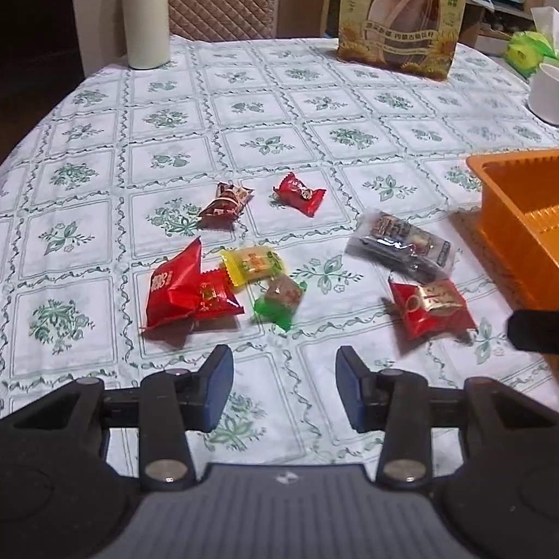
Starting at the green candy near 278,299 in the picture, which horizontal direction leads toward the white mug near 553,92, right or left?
right

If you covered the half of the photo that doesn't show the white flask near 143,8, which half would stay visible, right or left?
left

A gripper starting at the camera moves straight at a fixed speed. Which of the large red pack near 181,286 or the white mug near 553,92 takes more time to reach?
the white mug

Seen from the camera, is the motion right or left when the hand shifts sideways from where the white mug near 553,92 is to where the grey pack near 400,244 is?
left

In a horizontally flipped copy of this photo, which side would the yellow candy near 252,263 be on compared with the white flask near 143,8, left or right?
left

